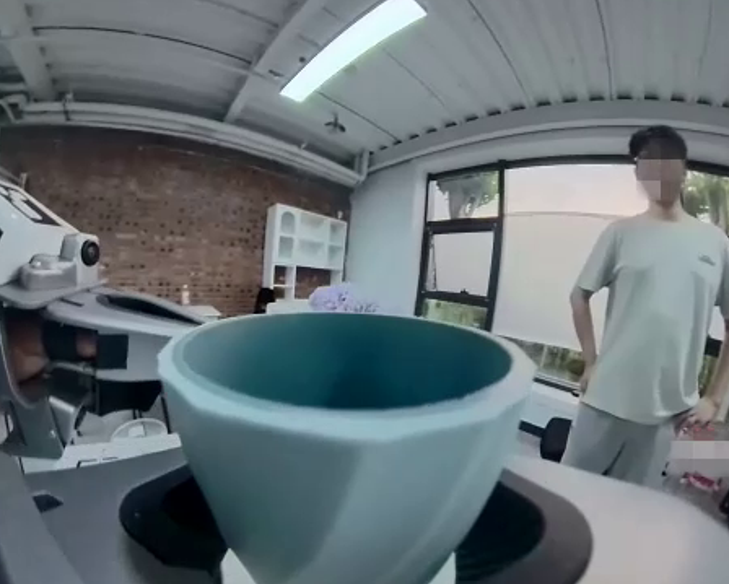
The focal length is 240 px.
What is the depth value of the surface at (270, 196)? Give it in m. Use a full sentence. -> The depth at the surface at (270, 196) is 2.82 m.
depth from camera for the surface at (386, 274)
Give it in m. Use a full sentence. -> In this image, the depth of the surface at (386, 274) is roughly 3.11 m.
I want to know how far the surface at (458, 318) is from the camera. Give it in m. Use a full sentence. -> The camera sees the surface at (458, 318) at a depth of 2.78 m.
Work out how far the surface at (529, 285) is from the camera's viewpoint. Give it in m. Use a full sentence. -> The surface at (529, 285) has a depth from the camera of 2.20 m.
